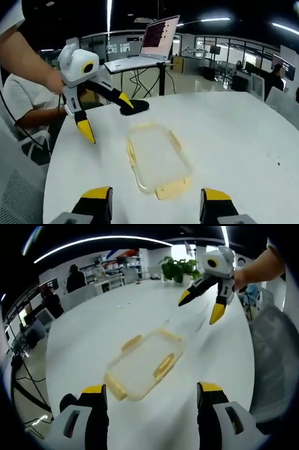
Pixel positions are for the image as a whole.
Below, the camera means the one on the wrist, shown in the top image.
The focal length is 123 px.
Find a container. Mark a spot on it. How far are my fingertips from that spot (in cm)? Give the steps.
Where the fingertips would meet: at (164, 179), depth: about 12.8 cm
Container: at (156, 158), depth: about 25.2 cm
Forward = object depth - fingertip depth = 25.2 - 12.8 = 12.4 cm
Right of the fingertips: about -0.6 cm
Down from the fingertips: about 0.6 cm
Straight-line distance = sqrt(forward^2 + right^2 + down^2) = sqrt(12.4^2 + (-0.6)^2 + 0.6^2) = 12.4 cm
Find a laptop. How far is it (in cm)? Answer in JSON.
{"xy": [156, 36], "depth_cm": 49.5}
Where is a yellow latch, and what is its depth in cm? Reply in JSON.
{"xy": [172, 187], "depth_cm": 19.6}
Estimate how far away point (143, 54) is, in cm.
62.3
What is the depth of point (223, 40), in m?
3.341
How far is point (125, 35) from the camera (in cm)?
391.0
